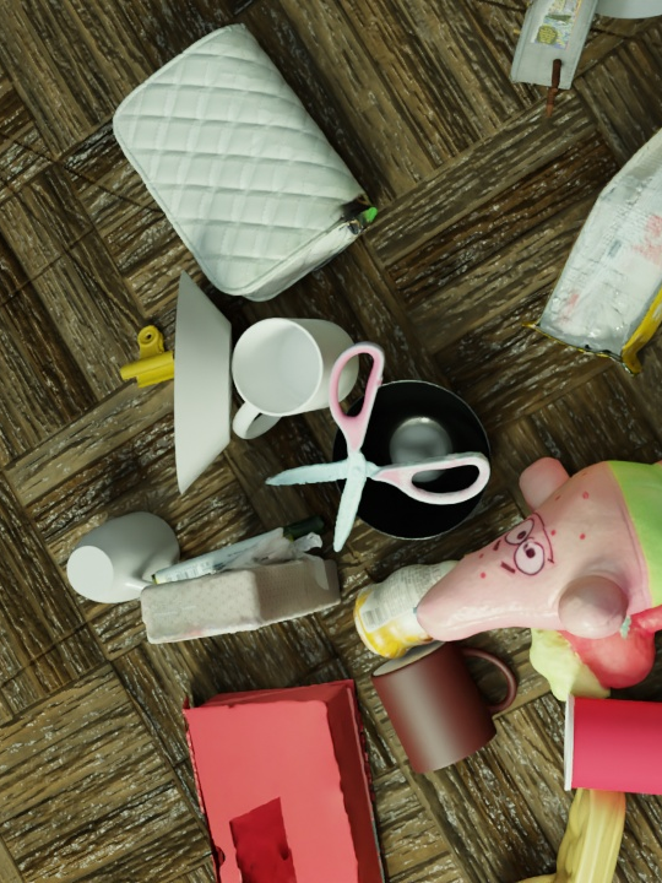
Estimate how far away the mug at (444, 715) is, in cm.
89.5
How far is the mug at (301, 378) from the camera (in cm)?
89.3
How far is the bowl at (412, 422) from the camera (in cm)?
88.5
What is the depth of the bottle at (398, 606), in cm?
89.1
